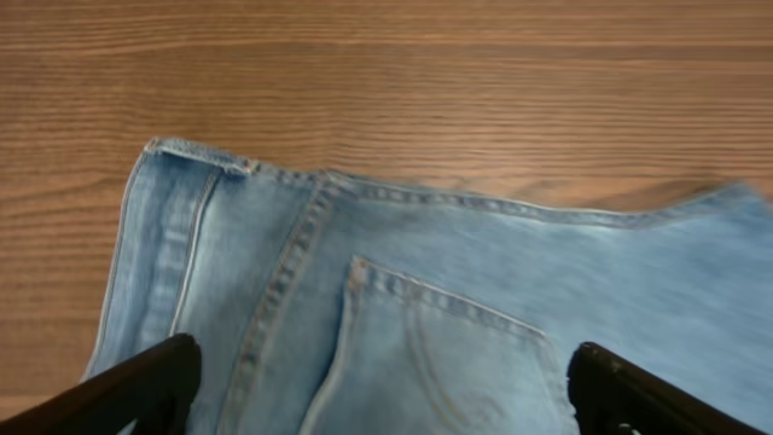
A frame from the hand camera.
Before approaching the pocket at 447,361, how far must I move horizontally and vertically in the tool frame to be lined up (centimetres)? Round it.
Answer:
3 centimetres right, 10 centimetres down
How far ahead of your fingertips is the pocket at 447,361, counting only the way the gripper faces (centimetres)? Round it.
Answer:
~9 centimetres
